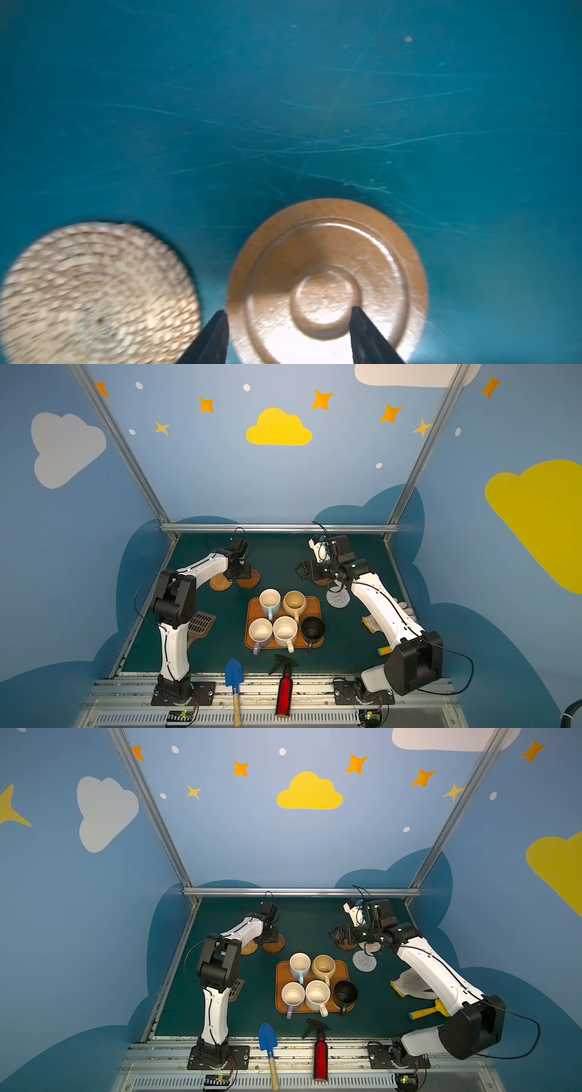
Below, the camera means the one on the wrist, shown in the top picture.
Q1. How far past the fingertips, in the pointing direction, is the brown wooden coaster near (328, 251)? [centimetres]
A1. Approximately 2.5 cm

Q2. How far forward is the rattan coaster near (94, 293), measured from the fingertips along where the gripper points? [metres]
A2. Approximately 0.020 m

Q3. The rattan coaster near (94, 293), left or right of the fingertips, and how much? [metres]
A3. Left by 0.107 m

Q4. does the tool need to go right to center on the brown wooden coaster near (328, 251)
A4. Yep

